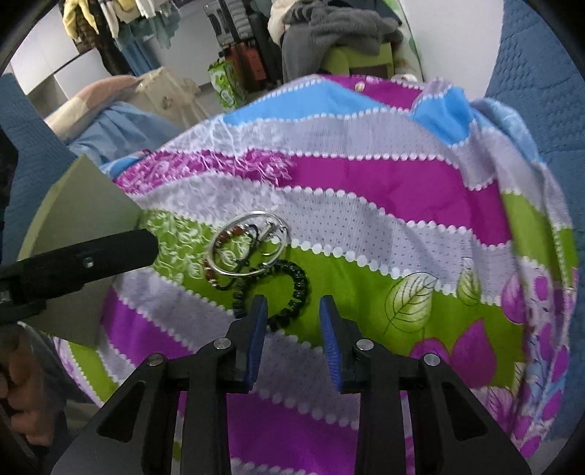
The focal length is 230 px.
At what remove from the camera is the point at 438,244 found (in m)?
0.139

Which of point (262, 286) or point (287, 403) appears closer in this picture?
point (287, 403)

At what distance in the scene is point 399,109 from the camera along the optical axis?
22.5cm

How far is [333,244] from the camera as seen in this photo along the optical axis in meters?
0.155

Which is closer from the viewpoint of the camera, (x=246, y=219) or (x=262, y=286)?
(x=262, y=286)

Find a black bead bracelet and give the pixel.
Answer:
(298, 283)

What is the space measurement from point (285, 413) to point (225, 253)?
0.422ft

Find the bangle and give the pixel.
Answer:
(216, 240)

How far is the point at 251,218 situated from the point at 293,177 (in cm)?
5.3

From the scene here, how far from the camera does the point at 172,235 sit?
0.633ft

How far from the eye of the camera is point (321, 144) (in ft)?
0.700

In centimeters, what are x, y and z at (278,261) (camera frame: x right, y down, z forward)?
(-0.9, 1.2, 16.1)

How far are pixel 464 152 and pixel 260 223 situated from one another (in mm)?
216

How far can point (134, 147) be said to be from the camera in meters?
0.475

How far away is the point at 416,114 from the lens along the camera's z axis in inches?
7.55

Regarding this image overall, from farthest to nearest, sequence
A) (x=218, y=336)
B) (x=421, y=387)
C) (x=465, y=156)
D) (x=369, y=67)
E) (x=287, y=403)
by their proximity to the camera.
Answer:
1. (x=369, y=67)
2. (x=465, y=156)
3. (x=218, y=336)
4. (x=287, y=403)
5. (x=421, y=387)

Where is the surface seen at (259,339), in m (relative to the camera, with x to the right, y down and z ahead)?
(-0.013, 0.041, 0.090)

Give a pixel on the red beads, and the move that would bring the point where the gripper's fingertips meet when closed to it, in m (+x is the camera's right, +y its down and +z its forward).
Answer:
(209, 272), offset (-0.067, -0.013, 0.043)

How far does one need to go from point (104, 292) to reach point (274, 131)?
0.870ft

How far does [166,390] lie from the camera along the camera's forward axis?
0.055 metres
